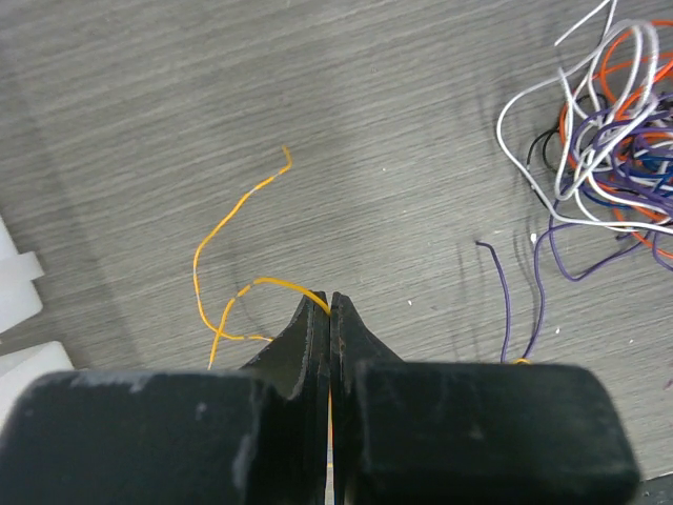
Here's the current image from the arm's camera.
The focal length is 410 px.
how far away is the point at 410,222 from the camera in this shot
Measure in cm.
23.1

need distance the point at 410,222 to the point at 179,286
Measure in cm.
13.5

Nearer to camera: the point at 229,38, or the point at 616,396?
point at 229,38

